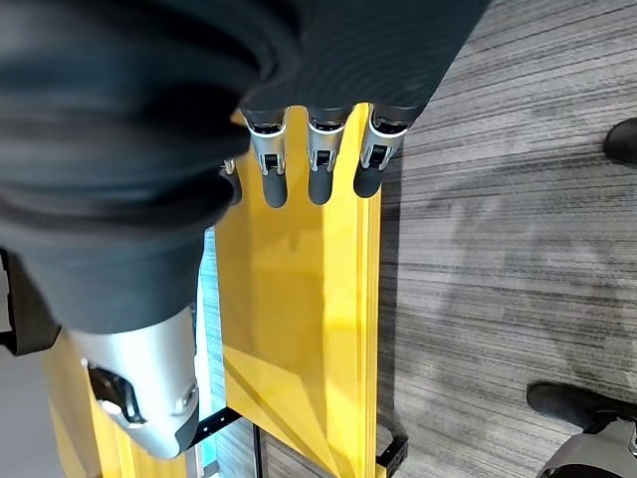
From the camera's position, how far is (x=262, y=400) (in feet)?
2.425

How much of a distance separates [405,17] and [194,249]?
5.8 centimetres

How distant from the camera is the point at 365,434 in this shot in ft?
1.717

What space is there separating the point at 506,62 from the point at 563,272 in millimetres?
370

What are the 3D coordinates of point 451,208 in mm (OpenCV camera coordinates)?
(292, -89, 620)

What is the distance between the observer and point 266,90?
75mm

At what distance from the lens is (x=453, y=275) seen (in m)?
0.630

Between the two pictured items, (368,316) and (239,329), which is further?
(239,329)

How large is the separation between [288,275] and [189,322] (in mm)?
527

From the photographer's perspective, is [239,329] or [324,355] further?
[239,329]

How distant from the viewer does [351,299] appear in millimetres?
486

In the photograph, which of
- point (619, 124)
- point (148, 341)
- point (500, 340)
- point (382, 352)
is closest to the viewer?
point (148, 341)

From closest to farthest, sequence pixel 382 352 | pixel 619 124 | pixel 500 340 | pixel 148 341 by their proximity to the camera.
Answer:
pixel 148 341, pixel 619 124, pixel 500 340, pixel 382 352

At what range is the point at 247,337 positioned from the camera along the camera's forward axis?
2.461 ft

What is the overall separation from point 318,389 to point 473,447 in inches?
13.76

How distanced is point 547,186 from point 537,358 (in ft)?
0.976

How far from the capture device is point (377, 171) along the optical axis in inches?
6.06

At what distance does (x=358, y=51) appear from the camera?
64 millimetres

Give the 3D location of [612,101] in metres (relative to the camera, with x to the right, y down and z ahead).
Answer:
(0.459, -0.227, 0.457)

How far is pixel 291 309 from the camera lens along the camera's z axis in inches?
23.87

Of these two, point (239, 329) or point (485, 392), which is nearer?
point (485, 392)

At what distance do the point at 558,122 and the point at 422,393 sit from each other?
0.577 m

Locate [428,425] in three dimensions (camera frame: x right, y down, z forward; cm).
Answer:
(27.7, 38.1, 69.6)
